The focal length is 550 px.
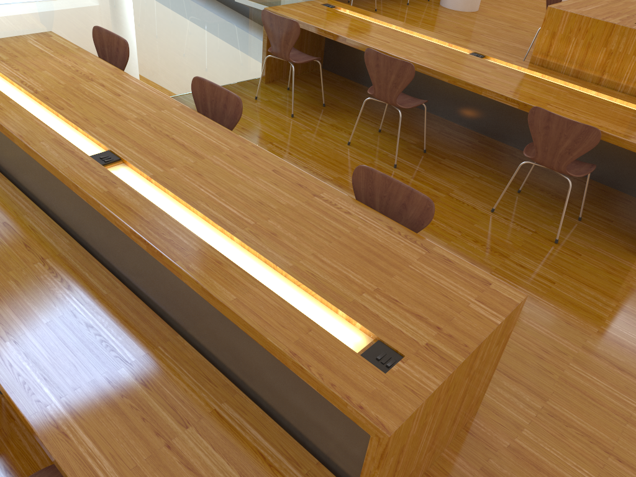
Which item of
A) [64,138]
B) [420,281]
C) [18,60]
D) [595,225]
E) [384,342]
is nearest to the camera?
[384,342]

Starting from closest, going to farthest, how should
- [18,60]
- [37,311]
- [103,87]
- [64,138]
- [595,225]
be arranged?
[37,311] → [64,138] → [103,87] → [18,60] → [595,225]

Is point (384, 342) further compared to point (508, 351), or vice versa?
point (508, 351)

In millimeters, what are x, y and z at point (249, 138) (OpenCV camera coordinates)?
(-471, -691, 3817)

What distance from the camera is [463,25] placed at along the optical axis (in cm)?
545

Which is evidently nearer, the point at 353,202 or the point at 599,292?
the point at 353,202

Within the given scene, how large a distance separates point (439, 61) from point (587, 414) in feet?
7.95

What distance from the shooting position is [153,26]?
387cm

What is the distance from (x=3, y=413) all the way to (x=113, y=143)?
3.96 ft

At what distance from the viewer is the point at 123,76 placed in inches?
115

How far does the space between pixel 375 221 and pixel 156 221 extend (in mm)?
785

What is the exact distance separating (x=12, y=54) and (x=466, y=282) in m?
2.73

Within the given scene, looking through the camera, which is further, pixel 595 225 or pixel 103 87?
pixel 595 225

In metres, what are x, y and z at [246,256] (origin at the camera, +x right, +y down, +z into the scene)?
(-0.24, 0.06, 1.84)

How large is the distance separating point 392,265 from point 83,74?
6.71 ft

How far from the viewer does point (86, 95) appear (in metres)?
2.68

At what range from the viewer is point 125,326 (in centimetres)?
192

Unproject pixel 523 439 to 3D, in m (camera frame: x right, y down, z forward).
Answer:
(0.77, 0.75, 2.05)

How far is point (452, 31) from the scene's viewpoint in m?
5.23

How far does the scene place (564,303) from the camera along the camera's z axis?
2718mm

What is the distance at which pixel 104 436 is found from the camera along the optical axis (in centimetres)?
157

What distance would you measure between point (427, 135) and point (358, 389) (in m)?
3.07

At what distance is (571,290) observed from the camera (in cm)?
281
